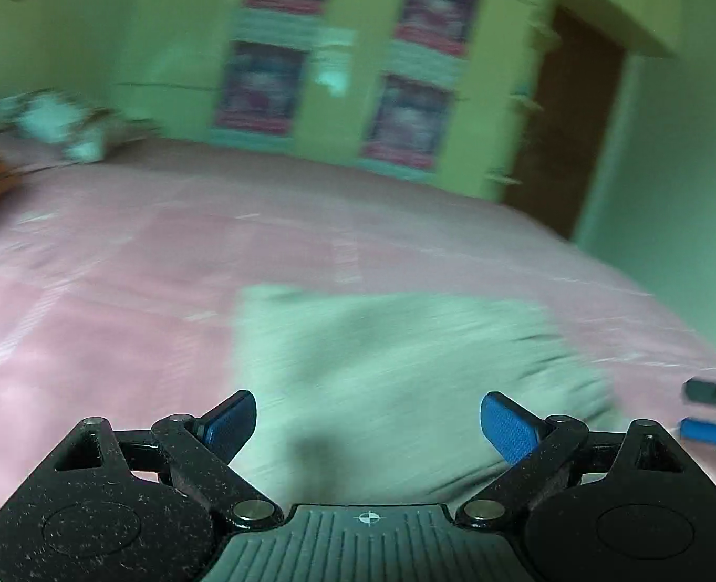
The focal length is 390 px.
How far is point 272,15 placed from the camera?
156.9 cm

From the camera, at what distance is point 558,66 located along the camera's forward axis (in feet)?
7.455

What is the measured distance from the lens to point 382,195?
3.589 feet

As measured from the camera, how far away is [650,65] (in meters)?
2.143

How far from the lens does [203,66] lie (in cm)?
162.9

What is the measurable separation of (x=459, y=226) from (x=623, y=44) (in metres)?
2.874

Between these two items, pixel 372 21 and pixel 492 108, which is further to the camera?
pixel 492 108

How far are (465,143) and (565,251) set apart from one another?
1.150m

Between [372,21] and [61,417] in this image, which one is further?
[372,21]

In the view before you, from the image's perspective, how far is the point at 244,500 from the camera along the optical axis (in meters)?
0.065

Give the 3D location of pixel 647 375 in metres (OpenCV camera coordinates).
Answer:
(0.466, 0.134, 0.505)

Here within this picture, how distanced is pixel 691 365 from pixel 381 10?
1.962 metres

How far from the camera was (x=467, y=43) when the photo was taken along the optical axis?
5.779 feet

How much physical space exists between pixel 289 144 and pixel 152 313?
5.727 ft

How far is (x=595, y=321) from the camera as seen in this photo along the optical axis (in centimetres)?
65.5

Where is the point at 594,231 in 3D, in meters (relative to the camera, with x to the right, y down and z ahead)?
(1.902, -0.490, 2.768)

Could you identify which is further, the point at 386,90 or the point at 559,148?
the point at 559,148

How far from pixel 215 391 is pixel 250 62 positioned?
1884 millimetres

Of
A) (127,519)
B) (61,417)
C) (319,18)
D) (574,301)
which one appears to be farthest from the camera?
(319,18)

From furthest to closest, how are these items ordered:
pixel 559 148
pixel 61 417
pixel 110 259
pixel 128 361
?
pixel 559 148 > pixel 110 259 > pixel 128 361 > pixel 61 417

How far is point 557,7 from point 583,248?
194.9cm

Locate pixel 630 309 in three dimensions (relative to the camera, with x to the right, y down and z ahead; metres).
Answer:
(0.641, 0.040, 0.778)

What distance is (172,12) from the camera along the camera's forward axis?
1.453 meters
